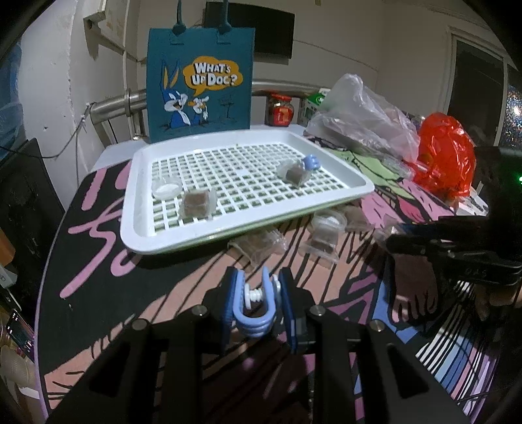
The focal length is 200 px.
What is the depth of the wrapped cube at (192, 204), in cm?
21.6
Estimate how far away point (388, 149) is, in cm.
40.4
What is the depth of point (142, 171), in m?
0.255
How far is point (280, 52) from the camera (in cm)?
123.5
